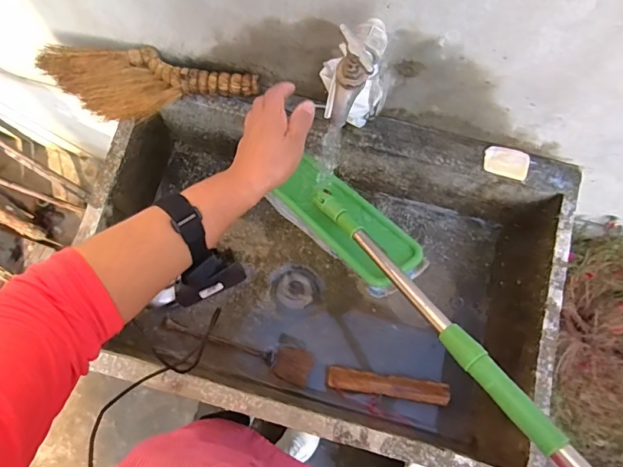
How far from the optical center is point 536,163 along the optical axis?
722mm

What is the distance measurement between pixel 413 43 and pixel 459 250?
47.0cm

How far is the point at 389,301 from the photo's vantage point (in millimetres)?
870

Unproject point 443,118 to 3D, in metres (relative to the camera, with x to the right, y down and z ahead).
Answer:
(0.201, -0.177, 0.686)

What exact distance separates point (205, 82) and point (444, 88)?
14.44 inches

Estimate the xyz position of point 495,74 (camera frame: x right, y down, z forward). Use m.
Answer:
(0.231, -0.201, 0.569)

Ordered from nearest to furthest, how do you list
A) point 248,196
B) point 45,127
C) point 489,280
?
point 248,196 → point 489,280 → point 45,127

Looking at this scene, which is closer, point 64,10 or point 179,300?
point 179,300

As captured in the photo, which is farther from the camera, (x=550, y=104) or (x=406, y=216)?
(x=406, y=216)

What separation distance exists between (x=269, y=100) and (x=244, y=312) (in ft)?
1.64

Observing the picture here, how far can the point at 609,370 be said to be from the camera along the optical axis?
883mm

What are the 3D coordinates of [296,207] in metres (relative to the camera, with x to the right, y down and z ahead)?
(-0.025, -0.041, 0.670)

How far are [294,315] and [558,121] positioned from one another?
54.8cm

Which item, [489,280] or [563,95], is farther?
[489,280]

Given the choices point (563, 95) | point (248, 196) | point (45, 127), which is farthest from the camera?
point (45, 127)

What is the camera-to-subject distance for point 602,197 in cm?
81.0

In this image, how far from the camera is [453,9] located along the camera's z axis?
48.9 centimetres

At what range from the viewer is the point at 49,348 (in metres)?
0.29

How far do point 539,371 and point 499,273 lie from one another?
23.8 centimetres

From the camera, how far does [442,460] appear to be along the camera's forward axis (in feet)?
2.08

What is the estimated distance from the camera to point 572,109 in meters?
0.60

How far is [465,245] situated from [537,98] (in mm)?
362

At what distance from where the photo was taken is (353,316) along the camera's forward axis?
0.88 m
